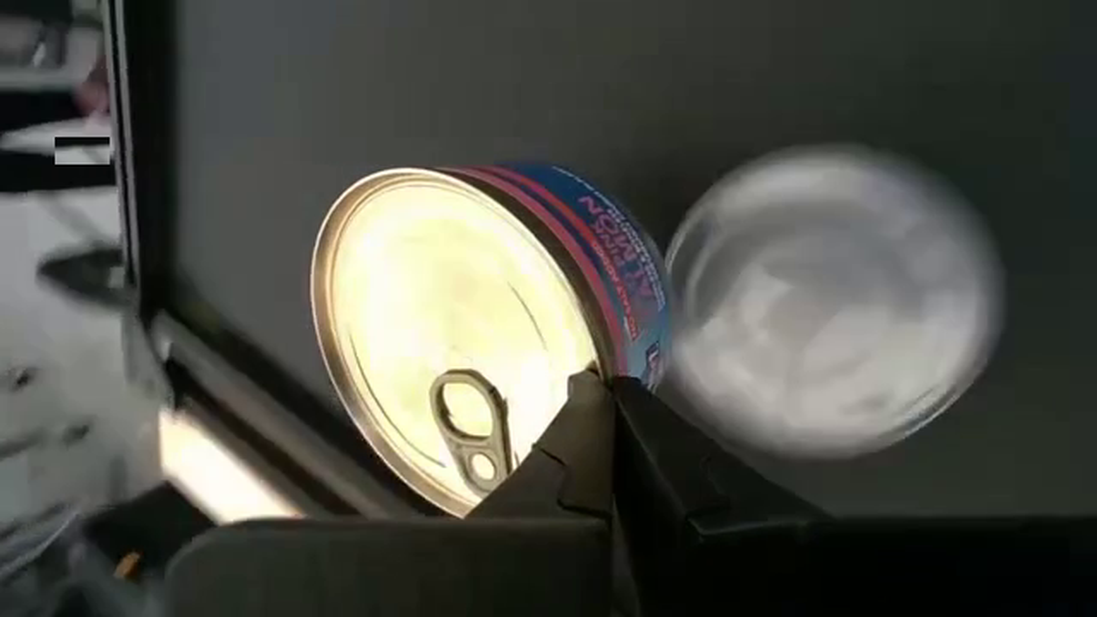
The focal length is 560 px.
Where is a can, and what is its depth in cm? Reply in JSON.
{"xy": [489, 276], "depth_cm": 11.6}
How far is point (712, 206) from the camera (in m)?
0.188
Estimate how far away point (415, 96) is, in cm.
23.4
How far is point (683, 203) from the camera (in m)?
0.194
